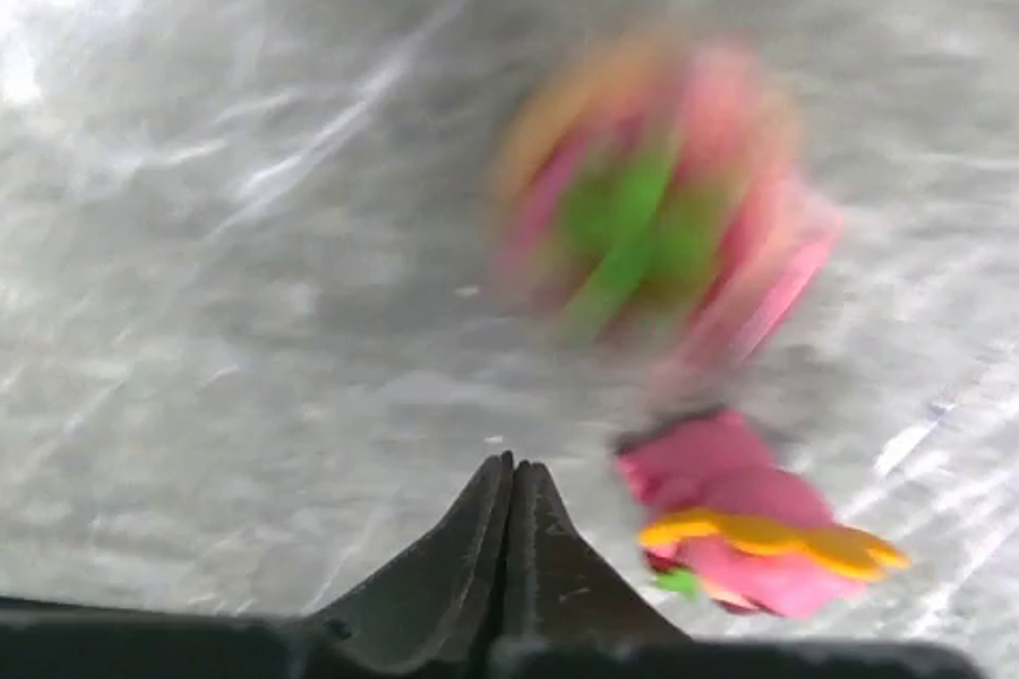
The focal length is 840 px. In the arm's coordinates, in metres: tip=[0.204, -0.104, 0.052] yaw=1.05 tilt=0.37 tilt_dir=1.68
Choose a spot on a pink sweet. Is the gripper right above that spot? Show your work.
Pink sweet: at (770, 494)
Spot straight below the gripper: (464, 334)
Offset right in the picture ≈ 0.059 m
Offset up in the picture ≈ -0.029 m
Picture right, in the arm's axes = (cos(yaw), sin(yaw)) = (cos(1.05), sin(1.05)) = (0.498, 0.867)
Picture up, in the arm's axes = (-sin(yaw), cos(yaw)) = (-0.867, 0.498)
Move = offset right · picture right + offset up · picture up = 0.059 · (0.498, 0.867) + (-0.029) · (-0.867, 0.498) = (0.055, 0.037) m
Goal = tip + move = (0.204, -0.104) + (0.055, 0.037) = (0.259, -0.067) m
Distance to move = √(0.055² + 0.037²) = 0.066 m
Lined up (within 0.02 m)? 0.066 ≥ 0.02, so no
